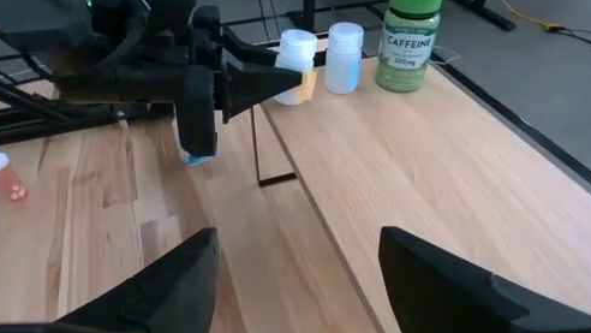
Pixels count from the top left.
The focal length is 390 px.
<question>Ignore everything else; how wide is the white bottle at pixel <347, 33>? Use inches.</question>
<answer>1.3 inches.</answer>
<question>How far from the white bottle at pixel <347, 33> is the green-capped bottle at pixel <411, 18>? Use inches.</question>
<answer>2.2 inches.</answer>
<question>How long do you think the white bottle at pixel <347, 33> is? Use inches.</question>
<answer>2.5 inches.</answer>
